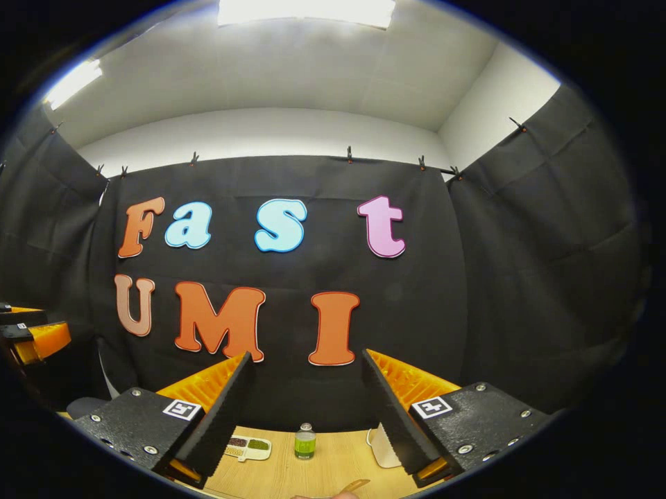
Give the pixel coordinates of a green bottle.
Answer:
(304, 442)

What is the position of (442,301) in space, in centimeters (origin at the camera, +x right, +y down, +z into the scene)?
(46.1, 24.0, 82.7)

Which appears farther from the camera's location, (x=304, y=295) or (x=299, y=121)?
(x=299, y=121)

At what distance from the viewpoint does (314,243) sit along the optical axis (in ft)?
2.814

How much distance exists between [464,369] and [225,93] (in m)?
3.704

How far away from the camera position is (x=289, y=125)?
2342 mm

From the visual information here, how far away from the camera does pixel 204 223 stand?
0.797 metres

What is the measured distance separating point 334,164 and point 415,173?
0.496 metres

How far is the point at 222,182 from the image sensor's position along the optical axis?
0.905 metres

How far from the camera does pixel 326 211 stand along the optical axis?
0.937 m

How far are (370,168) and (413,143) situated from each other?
88.20 inches

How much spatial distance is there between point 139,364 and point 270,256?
81.1 cm

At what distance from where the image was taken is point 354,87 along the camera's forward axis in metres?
2.158

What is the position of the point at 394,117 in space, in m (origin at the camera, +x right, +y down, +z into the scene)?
(1.006, -2.260, 2.743)

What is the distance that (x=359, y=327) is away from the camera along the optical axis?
2.470ft

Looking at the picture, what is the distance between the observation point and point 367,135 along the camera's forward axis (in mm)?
2576

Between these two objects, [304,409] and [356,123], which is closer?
[304,409]

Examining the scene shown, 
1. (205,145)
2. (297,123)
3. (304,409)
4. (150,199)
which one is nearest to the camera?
(304,409)
